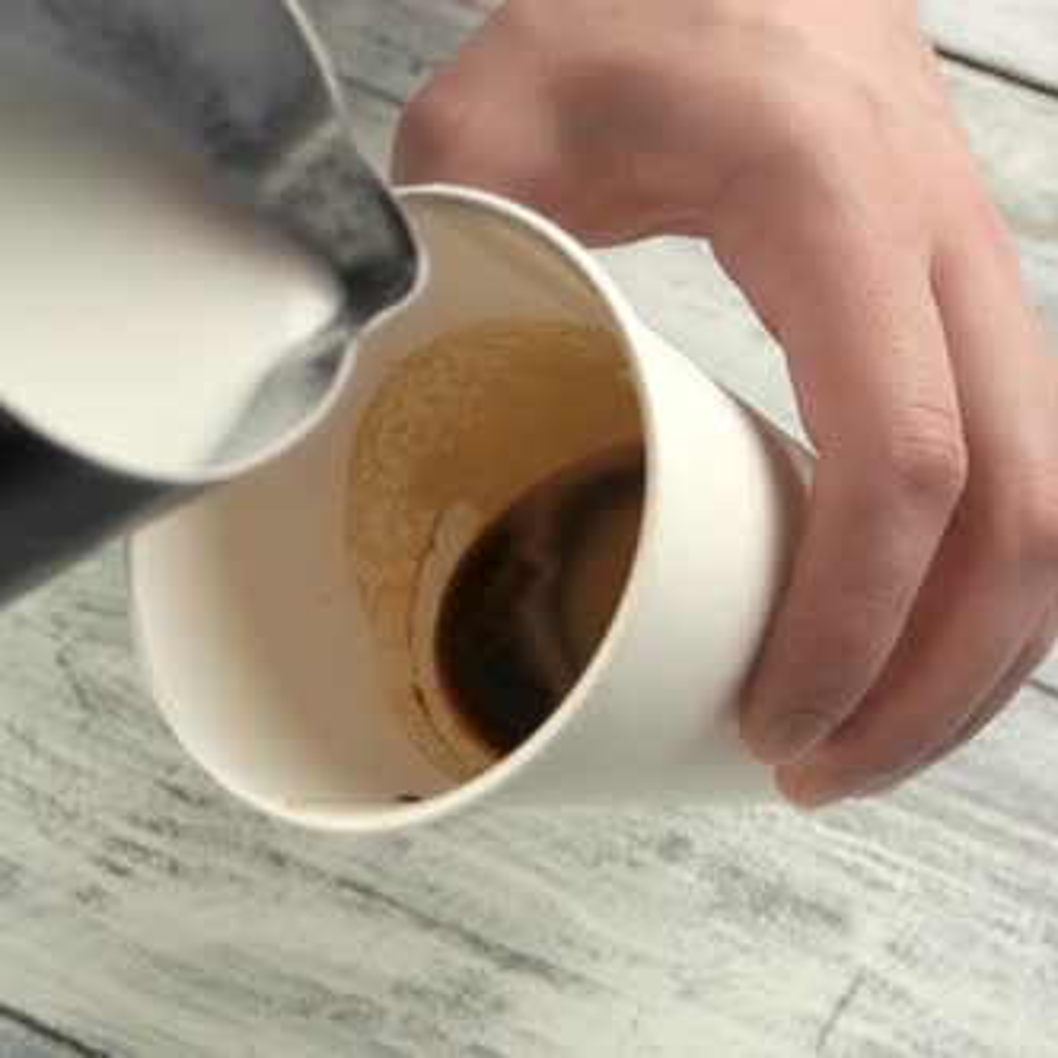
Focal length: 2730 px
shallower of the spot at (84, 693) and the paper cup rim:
The paper cup rim
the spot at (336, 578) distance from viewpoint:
0.440 meters
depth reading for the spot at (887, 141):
0.444 meters
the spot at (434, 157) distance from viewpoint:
0.462 meters
